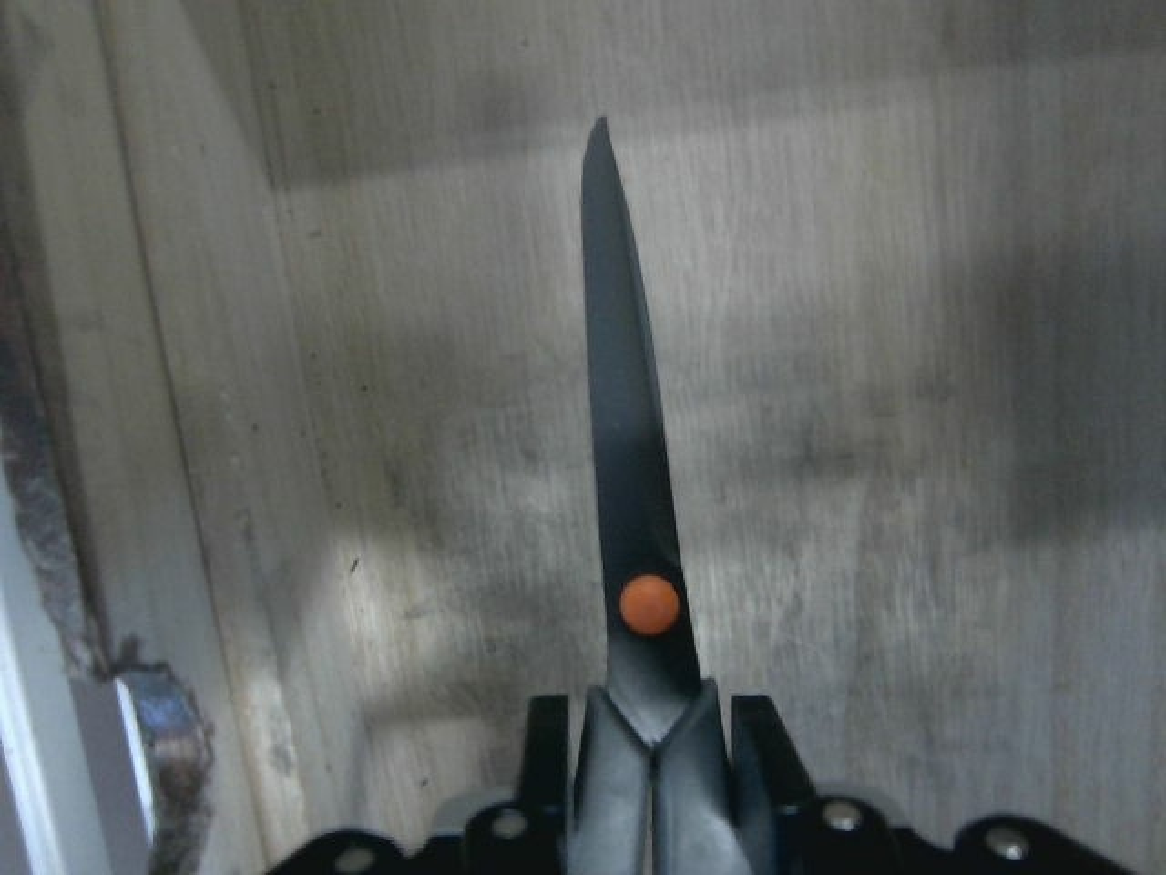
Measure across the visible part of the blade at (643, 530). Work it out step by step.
Physical span ≈ 9.2 cm
Edges: (624, 198), (656, 740)
Span in the image = √((656 − 624)² + (740 − 198)²) = 543 px
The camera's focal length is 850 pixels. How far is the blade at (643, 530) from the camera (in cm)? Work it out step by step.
Depth = focal length × physical span ÷ span in the image = 850 × 9.2 ÷ 543 = 14.4 cm
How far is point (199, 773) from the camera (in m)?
0.145
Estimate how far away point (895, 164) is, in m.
0.171
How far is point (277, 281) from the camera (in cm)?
17.5
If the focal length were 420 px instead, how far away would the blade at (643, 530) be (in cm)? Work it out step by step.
Depth = focal length × physical span ÷ span in the image = 420 × 9.2 ÷ 543 = 7.1 cm
